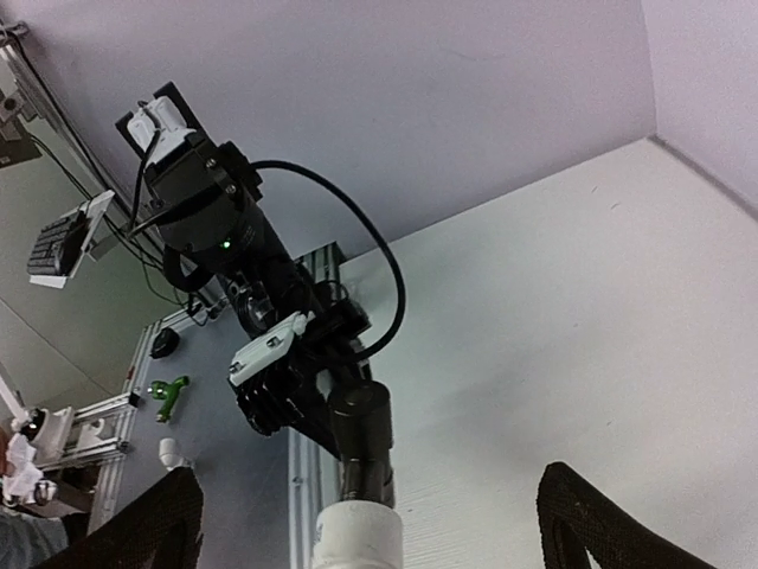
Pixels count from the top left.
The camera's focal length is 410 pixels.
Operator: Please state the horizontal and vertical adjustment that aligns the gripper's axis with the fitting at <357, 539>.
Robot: Left 0.007 metres and down 0.057 metres.
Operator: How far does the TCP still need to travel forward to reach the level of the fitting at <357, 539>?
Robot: About 0.015 metres.
